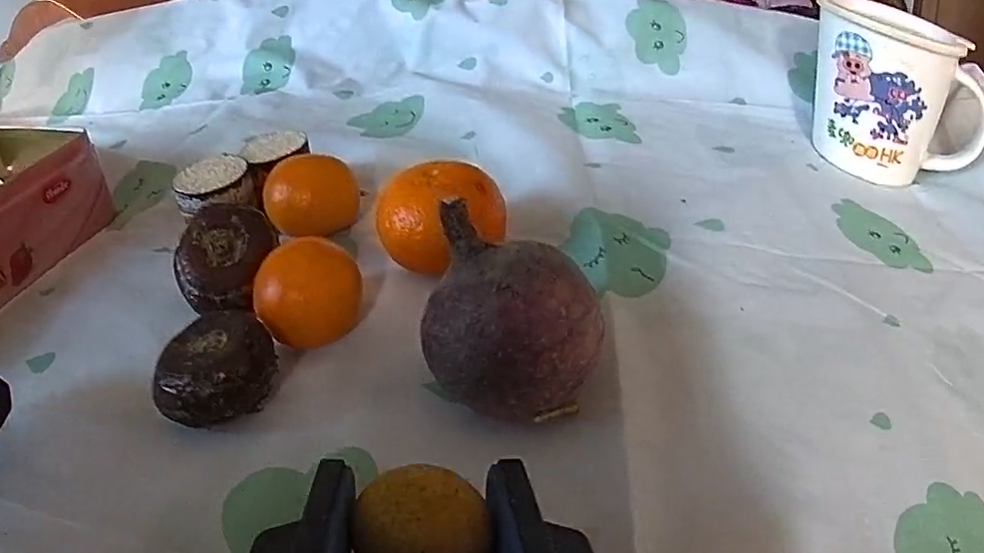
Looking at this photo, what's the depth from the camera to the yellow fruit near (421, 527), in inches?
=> The yellow fruit near (421, 527) sits about 4 in away.
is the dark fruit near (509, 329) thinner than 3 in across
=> Yes.
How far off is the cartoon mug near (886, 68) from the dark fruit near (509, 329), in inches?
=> Somewhere around 11 in.
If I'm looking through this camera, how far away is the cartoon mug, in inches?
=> I'd say 9 in.
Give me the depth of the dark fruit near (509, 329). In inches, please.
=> Roughly 6 in.
